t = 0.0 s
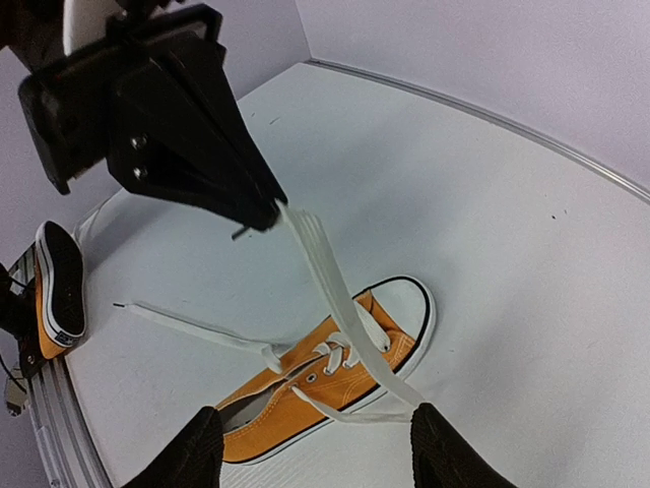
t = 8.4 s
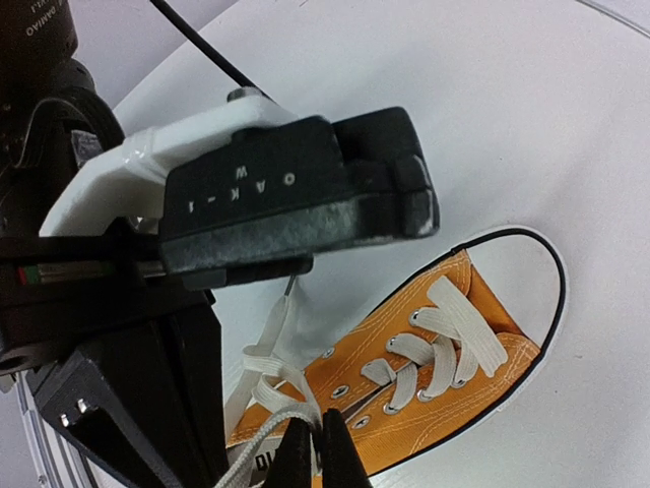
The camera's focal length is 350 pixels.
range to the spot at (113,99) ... 47.5 cm.
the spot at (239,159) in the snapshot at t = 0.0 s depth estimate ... 12.3 cm.
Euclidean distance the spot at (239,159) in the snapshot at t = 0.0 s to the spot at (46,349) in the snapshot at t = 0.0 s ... 47.0 cm.
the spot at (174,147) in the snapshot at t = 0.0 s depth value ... 11.8 cm.
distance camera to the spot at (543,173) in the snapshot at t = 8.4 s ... 20.4 cm.
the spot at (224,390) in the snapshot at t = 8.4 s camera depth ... 22.6 cm.
